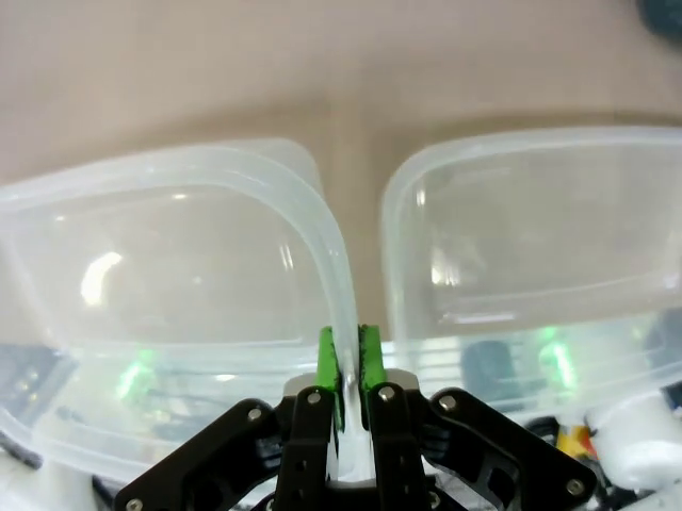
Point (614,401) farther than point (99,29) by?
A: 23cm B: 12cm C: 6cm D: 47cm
B
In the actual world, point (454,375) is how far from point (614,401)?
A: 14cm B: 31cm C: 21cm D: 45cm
C
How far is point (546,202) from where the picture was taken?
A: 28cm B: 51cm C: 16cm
A
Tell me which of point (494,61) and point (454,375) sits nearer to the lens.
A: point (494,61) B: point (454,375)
A
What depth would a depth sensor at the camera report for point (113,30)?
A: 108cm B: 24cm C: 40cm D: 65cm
B
